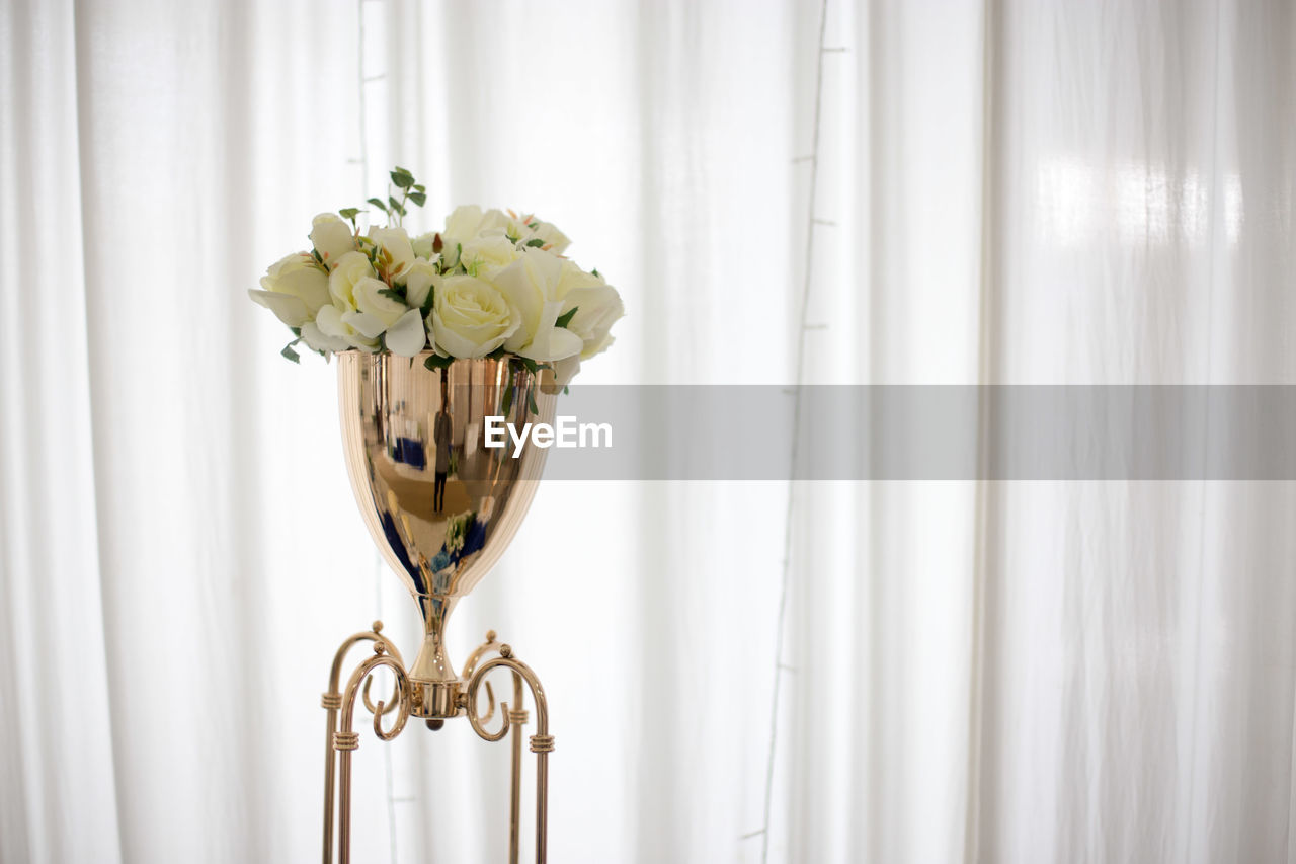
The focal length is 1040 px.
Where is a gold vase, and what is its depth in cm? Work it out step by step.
Pixel: (438, 483)
Edges: (428, 354), (443, 716)
Size in the image = sqrt((443 - 428)^2 + (716 - 354)^2) = 362 px
Physical size: about 34.8 cm
Depth = focal length * physical size / size in the image = 1040 * 34.8 / 362 = 100.0 cm
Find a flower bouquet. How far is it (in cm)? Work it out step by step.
Pixel: (442, 290)
Edges: (266, 273), (621, 305)
Size in the image = sqrt((621 - 266)^2 + (305 - 273)^2) = 356 px
Physical size: about 33.2 cm
Depth = focal length * physical size / size in the image = 1040 * 33.2 / 356 = 97.0 cm
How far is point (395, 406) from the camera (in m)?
0.980
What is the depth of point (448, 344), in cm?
93.0
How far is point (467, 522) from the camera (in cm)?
99.4
